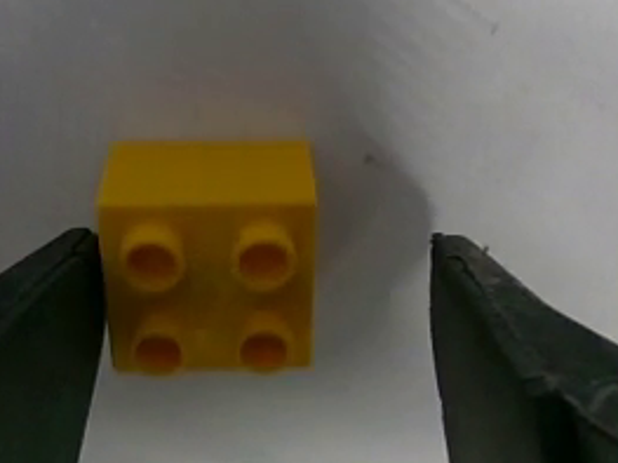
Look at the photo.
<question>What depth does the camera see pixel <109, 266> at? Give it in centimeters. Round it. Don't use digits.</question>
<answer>thirteen centimetres</answer>
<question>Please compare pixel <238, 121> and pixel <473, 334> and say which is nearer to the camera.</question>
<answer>pixel <473, 334></answer>
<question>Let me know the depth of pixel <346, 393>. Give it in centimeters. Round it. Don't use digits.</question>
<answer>eighteen centimetres</answer>
